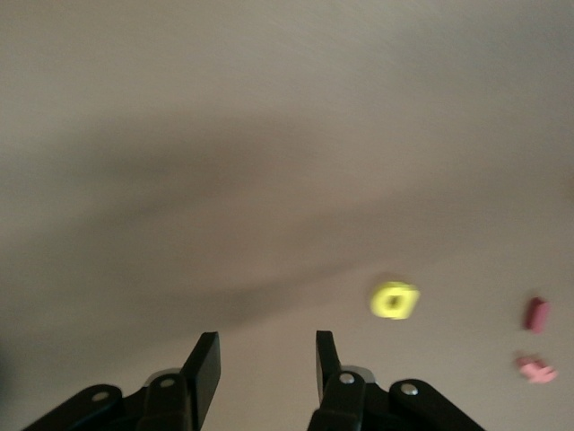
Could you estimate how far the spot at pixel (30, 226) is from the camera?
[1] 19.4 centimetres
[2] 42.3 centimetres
[1] 19.4 centimetres
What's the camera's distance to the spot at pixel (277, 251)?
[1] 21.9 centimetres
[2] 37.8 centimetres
[1] 21.9 centimetres
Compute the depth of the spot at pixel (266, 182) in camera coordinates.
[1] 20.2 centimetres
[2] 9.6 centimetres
[1] 20.2 centimetres
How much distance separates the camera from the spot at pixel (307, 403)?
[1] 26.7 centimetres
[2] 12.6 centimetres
[1] 26.7 centimetres
